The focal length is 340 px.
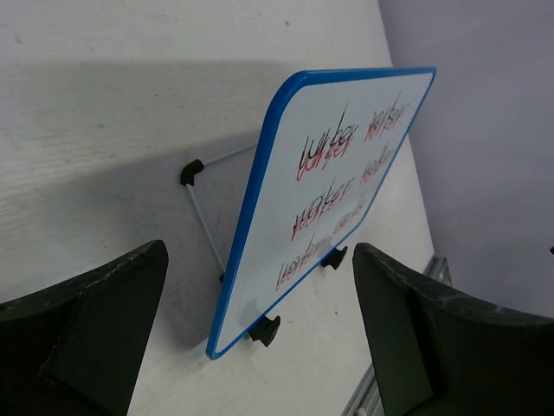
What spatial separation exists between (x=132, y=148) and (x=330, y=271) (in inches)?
11.30

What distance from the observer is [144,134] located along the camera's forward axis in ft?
0.844

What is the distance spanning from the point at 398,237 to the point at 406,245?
0.043 m

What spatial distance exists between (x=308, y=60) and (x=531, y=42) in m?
0.475

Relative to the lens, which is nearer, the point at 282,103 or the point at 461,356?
the point at 461,356

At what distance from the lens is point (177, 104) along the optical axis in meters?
0.285

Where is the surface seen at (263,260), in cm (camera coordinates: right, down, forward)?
(-0.5, 3.3, 22.7)

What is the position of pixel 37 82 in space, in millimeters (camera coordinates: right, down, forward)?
(-143, -79, 206)

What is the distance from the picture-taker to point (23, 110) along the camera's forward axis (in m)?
0.199

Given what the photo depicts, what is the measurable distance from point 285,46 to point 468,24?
18.87 inches

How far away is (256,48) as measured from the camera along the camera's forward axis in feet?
1.235

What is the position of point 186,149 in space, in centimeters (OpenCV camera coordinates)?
(-7.1, -5.2, 28.6)

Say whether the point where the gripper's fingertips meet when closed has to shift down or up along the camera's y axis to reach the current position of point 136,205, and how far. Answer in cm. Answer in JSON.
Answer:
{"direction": "up", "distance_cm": 2.1}

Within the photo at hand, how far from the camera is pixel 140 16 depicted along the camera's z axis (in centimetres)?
26.7

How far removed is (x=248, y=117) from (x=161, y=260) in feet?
0.768

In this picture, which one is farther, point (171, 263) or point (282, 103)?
point (171, 263)

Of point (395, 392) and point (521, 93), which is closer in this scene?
point (395, 392)

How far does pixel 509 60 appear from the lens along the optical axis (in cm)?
65.0

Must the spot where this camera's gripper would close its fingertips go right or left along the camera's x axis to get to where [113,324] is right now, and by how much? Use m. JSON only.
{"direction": "left", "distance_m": 0.043}

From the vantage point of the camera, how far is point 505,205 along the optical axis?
73.4cm

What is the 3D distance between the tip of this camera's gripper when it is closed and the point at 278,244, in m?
0.086

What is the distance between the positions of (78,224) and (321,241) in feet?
0.684

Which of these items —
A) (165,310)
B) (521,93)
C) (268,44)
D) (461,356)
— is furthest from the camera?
(521,93)

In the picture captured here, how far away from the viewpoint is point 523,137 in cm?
67.7

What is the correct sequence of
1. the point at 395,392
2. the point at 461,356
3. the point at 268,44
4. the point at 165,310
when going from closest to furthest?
the point at 461,356, the point at 395,392, the point at 165,310, the point at 268,44

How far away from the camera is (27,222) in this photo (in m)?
0.193

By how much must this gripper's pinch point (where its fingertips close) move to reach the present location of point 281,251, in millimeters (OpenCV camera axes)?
(13, 13, 98)
